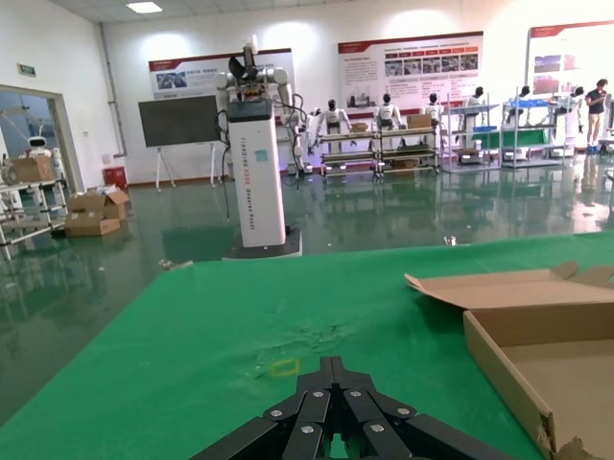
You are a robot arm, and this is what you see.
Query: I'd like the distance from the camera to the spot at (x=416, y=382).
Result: around 45 cm
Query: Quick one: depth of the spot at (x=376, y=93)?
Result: around 653 cm
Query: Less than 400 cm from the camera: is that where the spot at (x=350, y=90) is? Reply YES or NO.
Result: NO
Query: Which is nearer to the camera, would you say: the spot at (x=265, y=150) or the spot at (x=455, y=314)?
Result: the spot at (x=455, y=314)
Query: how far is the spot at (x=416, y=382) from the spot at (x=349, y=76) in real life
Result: around 670 cm
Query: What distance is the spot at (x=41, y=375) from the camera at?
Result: around 198 cm
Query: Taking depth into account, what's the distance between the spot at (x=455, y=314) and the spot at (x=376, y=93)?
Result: around 651 cm
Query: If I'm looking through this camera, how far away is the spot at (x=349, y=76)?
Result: around 650 cm
